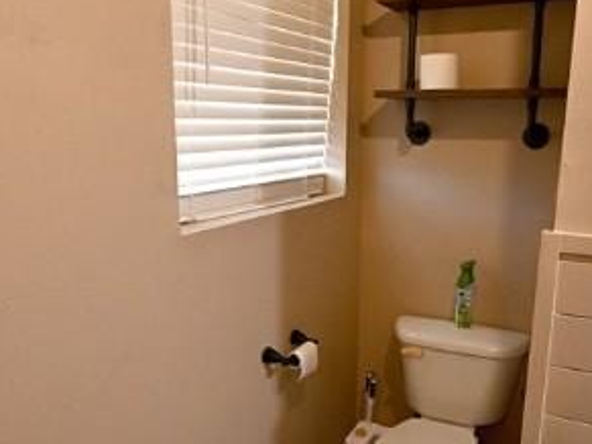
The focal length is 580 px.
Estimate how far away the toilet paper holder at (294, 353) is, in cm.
172.9
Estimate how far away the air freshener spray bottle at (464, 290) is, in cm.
202.0
